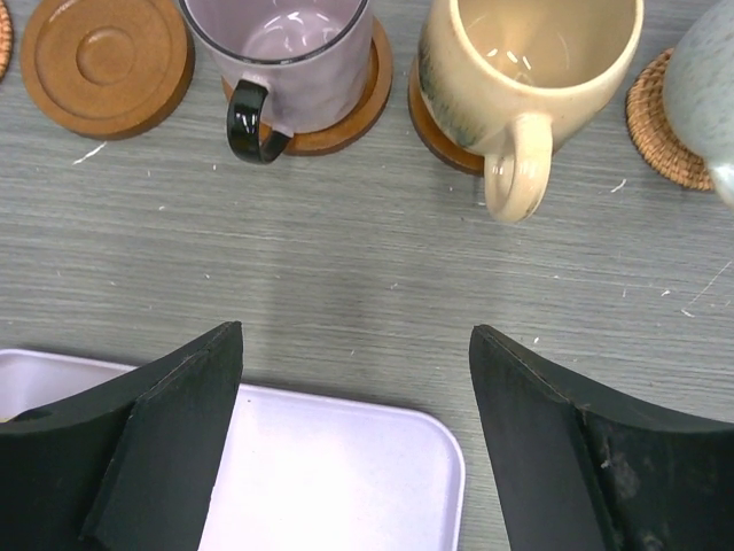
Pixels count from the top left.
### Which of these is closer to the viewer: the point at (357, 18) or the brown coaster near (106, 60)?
the point at (357, 18)

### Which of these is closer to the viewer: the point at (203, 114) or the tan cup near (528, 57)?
the tan cup near (528, 57)

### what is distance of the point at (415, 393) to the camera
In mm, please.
274 millimeters or so.

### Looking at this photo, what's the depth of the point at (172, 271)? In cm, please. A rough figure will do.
Maybe 28 centimeters.

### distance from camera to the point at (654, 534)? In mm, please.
Approximately 61 millimeters.

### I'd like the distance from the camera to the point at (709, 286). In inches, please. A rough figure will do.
Depth: 11 inches.

